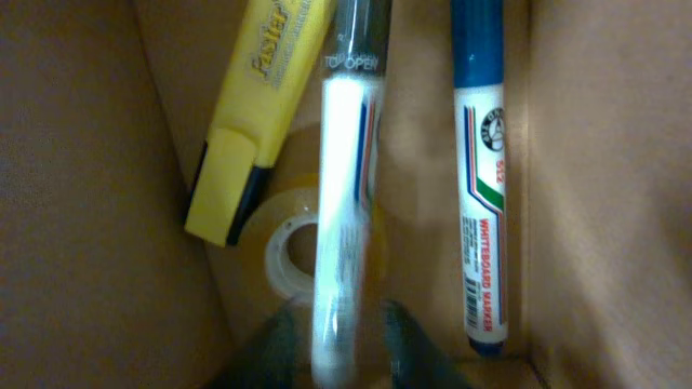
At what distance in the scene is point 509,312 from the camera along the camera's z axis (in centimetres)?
14.3

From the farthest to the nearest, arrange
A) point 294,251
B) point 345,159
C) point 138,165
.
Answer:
point 294,251, point 138,165, point 345,159

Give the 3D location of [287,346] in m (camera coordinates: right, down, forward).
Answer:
(-0.013, 0.036, 0.081)

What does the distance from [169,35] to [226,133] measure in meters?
0.042

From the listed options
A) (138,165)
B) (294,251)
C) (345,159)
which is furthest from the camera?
(294,251)

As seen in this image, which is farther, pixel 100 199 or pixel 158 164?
pixel 158 164

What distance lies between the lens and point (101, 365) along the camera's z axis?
91 millimetres

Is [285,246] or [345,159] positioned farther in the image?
[285,246]

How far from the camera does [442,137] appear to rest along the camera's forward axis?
12.5 cm

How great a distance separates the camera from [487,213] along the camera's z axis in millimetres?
119

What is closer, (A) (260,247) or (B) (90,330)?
(B) (90,330)

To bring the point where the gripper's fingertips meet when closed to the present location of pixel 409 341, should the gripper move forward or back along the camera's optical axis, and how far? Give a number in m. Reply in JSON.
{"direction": "back", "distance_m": 0.024}

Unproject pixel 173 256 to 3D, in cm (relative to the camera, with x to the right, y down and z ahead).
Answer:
(-6.2, 2.3, 12.7)

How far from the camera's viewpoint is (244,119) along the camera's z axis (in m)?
0.117

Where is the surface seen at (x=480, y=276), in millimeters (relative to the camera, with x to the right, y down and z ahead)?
(49, 30, 125)

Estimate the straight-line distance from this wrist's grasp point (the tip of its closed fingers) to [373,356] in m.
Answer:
0.063

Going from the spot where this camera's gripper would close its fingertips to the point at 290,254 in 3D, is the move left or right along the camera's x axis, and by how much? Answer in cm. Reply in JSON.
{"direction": "left", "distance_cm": 2.0}

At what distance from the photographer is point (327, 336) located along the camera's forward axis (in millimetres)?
91

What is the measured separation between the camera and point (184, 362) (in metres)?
0.125

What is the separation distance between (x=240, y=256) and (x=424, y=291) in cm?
7.5

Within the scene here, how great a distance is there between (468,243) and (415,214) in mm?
22

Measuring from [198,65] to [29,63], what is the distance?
0.050 meters

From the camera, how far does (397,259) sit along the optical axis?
141 mm

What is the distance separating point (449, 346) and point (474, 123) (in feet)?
0.315

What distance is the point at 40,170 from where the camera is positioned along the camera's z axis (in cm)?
8.2

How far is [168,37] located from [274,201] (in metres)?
0.069

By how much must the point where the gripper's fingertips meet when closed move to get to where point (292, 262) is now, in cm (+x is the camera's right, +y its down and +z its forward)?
(-2.0, -0.8, 4.3)
